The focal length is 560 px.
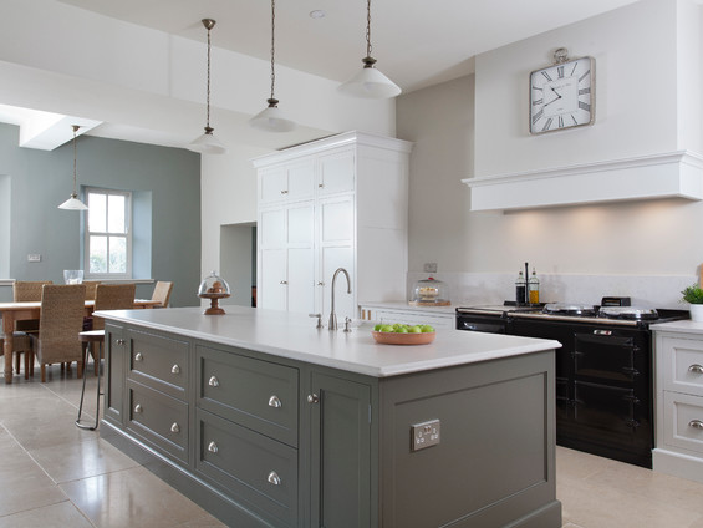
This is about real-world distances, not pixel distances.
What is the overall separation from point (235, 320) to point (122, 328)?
0.88 m

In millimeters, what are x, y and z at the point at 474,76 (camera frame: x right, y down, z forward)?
(1100, -1673, 5037)

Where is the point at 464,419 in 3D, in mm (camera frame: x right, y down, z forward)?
(429, 588, 2139)

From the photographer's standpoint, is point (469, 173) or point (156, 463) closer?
point (156, 463)

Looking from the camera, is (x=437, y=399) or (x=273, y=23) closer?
(x=437, y=399)

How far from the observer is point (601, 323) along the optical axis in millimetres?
3450

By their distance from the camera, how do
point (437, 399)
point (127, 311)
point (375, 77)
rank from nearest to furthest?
point (437, 399) → point (375, 77) → point (127, 311)

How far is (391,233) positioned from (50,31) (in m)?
3.23

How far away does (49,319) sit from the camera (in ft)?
18.2

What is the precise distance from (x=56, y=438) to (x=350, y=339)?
2.57m

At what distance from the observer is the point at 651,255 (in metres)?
3.93

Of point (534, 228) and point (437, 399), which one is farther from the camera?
point (534, 228)

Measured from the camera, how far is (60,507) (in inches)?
109

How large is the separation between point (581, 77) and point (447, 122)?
4.98 feet

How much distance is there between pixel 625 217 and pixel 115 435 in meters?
3.83

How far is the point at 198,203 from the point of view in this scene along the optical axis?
9.06 meters

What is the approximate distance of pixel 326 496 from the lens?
204 centimetres

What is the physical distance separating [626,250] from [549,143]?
948 millimetres

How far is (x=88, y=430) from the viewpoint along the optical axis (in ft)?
13.3

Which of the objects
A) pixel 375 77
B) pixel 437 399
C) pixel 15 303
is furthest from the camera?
pixel 15 303

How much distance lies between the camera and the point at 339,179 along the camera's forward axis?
534 cm

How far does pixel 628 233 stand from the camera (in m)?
4.04

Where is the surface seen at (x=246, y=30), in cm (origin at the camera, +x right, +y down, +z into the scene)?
(-79, -176, 424)
